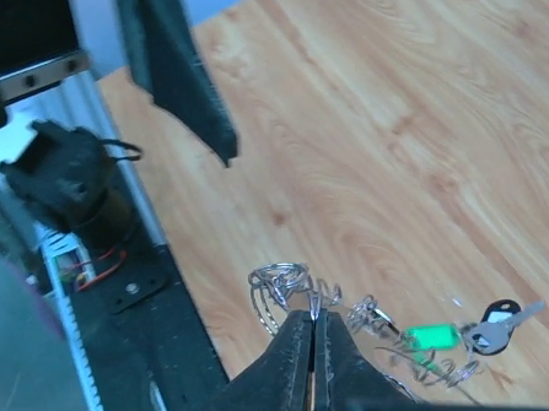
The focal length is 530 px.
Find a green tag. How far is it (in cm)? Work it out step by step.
Pixel: (431, 334)
Opposite edges: (408, 339), (459, 335)
Size in pixels = sqrt((459 - 408)^2 + (339 - 335)^2) = 51 px
Physical size ≈ 4.4 cm
Depth = focal length * physical size / size in pixels = 530 * 4.4 / 51 = 45.7 cm
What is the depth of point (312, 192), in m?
0.553
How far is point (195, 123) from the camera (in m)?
0.221
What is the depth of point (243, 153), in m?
0.595
